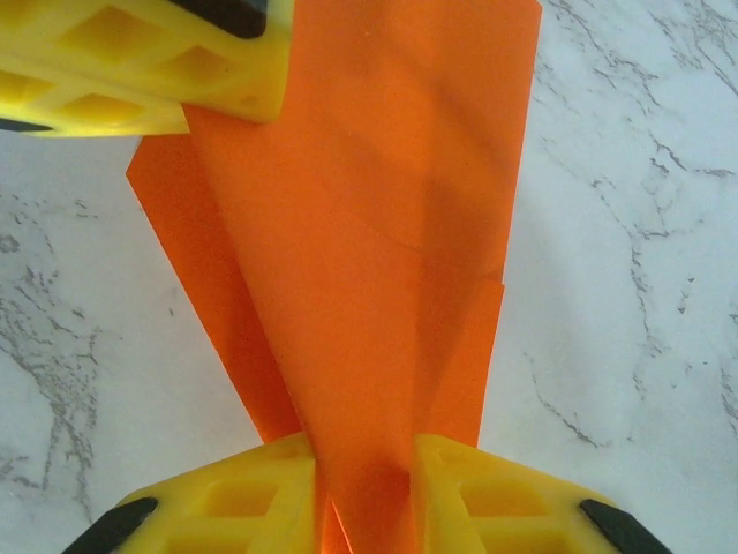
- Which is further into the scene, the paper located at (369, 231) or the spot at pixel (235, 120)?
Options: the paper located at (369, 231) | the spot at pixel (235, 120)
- the paper located at (369, 231)
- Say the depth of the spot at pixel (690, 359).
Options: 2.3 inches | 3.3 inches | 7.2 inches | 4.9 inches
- 4.9 inches
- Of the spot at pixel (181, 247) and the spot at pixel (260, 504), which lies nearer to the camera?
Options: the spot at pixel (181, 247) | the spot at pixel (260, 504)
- the spot at pixel (260, 504)
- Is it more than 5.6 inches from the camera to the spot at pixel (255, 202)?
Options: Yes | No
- No
